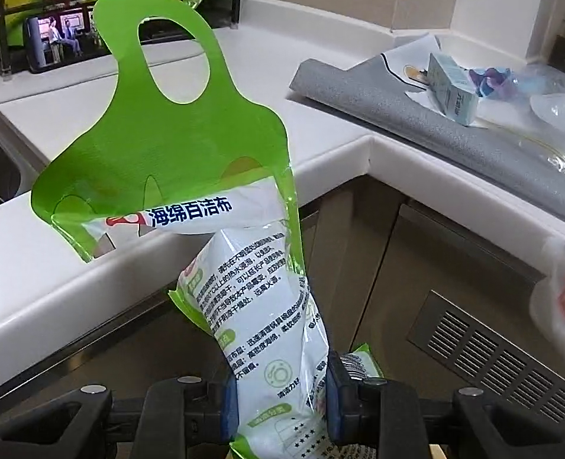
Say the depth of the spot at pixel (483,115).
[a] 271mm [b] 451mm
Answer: b
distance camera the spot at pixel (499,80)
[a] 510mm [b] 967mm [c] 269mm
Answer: a
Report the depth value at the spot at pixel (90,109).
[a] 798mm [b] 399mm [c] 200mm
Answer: b
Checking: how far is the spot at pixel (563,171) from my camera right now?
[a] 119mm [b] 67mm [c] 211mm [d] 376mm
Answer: d
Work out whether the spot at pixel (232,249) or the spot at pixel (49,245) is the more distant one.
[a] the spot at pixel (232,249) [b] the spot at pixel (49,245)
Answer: b
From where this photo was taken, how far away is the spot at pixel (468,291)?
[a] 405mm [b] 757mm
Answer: a
